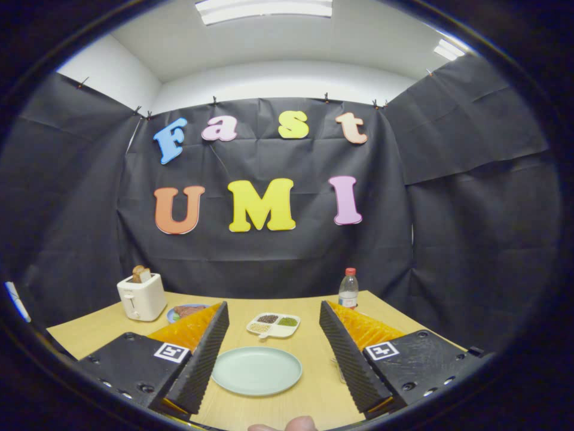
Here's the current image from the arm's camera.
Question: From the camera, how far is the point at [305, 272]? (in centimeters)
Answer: approximately 98.9 cm

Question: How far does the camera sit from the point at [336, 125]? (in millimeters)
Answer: approximately 1174 mm

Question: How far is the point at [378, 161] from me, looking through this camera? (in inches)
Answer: approximately 44.2 in

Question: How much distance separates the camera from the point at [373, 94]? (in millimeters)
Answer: approximately 1271 mm

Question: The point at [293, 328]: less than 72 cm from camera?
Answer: yep

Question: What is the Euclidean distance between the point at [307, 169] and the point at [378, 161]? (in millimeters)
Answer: approximately 490 mm

